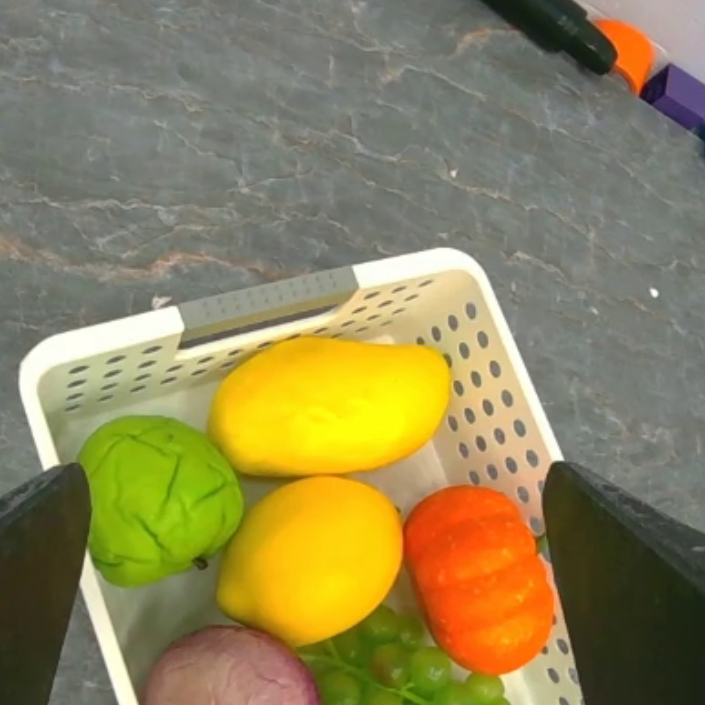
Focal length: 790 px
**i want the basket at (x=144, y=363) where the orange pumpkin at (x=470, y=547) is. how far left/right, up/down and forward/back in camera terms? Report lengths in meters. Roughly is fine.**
right by 0.13, down by 0.08, forward by 0.01

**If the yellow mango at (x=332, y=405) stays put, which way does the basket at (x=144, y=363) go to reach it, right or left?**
right

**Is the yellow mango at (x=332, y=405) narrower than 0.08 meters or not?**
Yes

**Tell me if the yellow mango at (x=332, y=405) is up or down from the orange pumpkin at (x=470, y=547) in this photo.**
up

